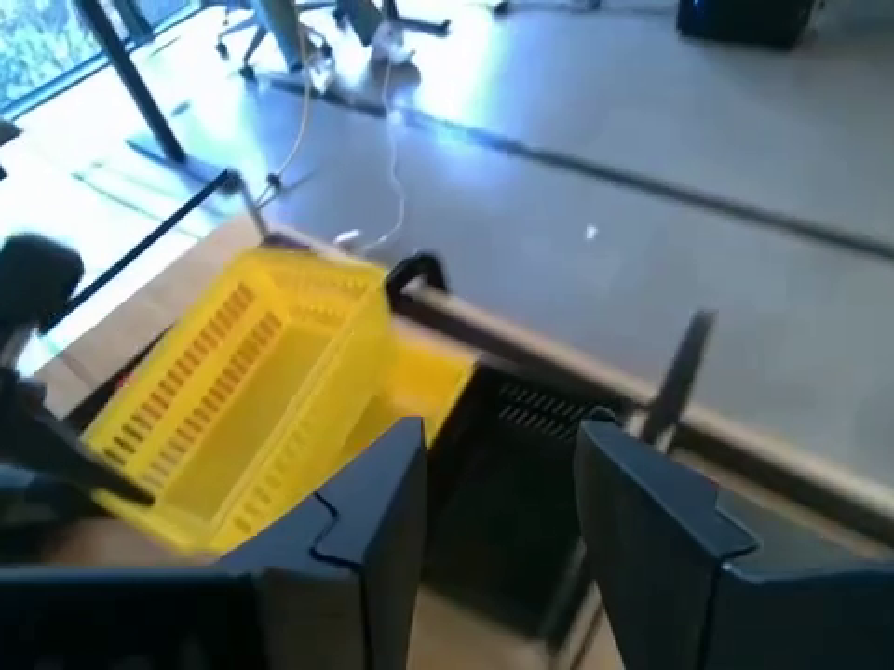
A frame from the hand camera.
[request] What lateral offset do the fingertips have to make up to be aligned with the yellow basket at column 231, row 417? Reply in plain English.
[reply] Roughly 6.0 inches left for the yellow basket at column 231, row 417.
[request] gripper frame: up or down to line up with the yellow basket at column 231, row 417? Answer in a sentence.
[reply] For pointing at the yellow basket at column 231, row 417, the required vertical shift in gripper coordinates is down.
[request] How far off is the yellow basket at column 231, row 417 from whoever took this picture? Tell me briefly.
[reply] Maybe 15.5 inches.
